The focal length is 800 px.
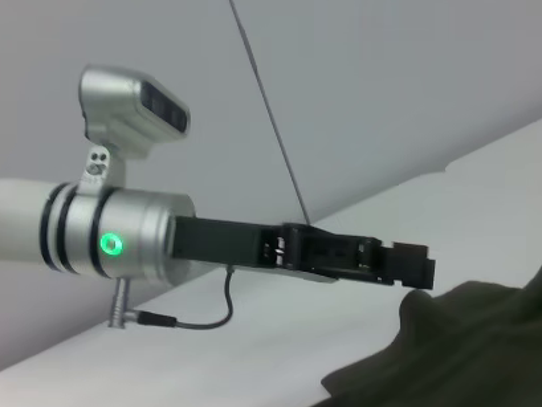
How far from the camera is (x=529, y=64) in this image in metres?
0.998

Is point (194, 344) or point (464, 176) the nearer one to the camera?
point (194, 344)

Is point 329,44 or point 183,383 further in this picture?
point 329,44

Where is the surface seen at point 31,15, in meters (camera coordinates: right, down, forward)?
(-0.245, -0.192, 0.806)

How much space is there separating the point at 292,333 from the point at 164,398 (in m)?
0.116

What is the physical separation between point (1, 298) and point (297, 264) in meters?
0.501

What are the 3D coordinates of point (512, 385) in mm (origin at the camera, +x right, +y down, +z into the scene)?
(138, 104, 475)

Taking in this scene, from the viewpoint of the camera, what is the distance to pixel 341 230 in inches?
34.15

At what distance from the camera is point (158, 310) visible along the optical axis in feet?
2.784

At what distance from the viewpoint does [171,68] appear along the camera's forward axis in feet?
2.832

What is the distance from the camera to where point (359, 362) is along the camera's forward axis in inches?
22.94

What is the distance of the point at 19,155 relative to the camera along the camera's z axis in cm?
83.6

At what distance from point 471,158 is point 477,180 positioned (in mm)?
87

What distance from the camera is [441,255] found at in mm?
716

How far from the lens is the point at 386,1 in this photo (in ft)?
3.023

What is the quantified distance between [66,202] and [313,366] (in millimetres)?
231

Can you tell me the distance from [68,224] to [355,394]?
21.2cm

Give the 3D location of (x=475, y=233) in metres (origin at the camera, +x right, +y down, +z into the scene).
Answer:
(0.183, 0.027, 0.733)

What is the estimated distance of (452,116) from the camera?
982mm

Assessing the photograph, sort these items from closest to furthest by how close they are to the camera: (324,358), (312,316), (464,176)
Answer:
(324,358), (312,316), (464,176)

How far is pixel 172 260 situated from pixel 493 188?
434mm

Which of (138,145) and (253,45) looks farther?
(253,45)

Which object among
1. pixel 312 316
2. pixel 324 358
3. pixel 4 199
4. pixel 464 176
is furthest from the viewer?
pixel 464 176
